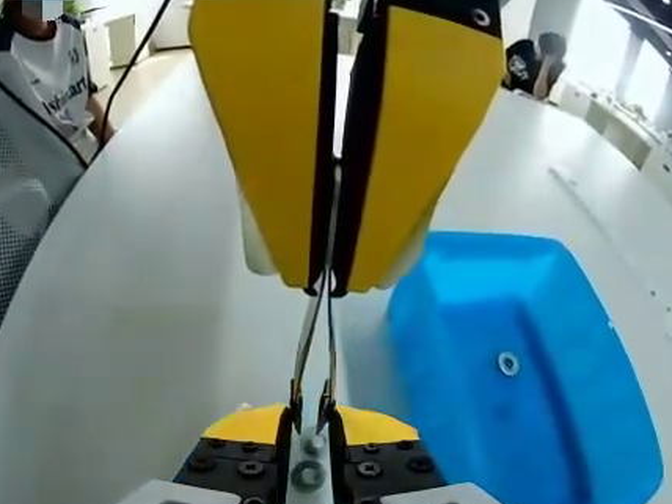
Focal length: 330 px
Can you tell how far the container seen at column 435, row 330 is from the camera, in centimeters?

12.7 cm.

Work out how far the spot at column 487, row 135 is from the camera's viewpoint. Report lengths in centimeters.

43.4 cm.

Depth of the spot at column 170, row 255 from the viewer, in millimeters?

192 mm.

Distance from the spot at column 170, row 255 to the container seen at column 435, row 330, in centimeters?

16.2 cm.

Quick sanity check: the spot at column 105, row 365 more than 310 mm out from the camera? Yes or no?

No.

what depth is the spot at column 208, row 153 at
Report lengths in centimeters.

28.5 cm.

